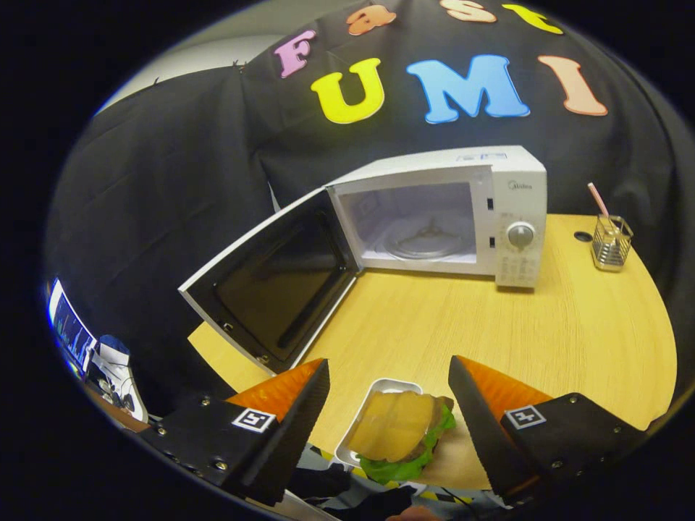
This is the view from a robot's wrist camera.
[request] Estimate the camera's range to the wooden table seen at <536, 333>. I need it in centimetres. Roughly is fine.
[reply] 26 centimeters
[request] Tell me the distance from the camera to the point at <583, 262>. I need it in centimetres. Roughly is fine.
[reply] 31 centimeters
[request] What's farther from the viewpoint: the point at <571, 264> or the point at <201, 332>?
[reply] the point at <201, 332>
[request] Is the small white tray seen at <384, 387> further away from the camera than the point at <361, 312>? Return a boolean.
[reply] false
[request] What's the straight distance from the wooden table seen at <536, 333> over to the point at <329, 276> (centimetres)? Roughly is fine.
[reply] 39 centimeters
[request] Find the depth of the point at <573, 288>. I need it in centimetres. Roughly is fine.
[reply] 28 centimeters
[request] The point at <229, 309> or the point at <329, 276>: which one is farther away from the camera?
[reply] the point at <329, 276>
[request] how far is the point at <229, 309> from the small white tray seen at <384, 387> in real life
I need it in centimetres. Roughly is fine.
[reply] 24 centimeters
